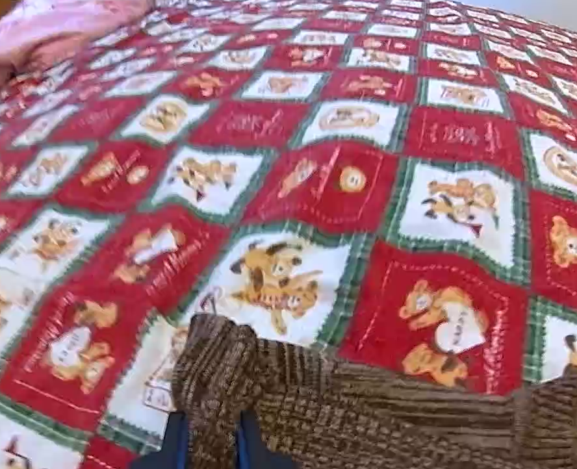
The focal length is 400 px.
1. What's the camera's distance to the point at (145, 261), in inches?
Its depth is about 9.2 in.
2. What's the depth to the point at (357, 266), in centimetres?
Around 20.8 cm.
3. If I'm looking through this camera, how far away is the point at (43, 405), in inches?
The camera is 6.5 in from the point at (43, 405).
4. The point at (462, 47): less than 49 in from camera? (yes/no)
Yes
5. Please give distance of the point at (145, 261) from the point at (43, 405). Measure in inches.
I get 4.2 in.
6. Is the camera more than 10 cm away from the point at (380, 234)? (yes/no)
Yes
